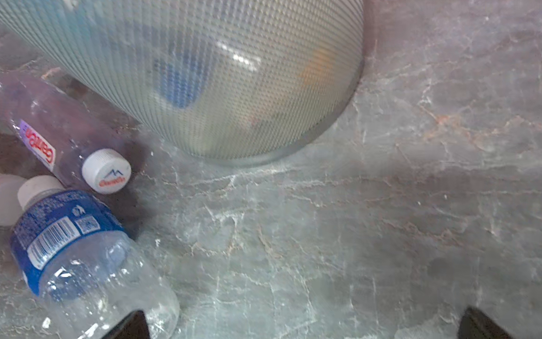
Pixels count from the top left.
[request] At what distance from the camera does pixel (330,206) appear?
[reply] About 23.8 centimeters
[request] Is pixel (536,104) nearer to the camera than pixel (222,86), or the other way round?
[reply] Pixel (222,86)
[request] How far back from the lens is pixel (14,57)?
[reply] About 43.8 centimeters
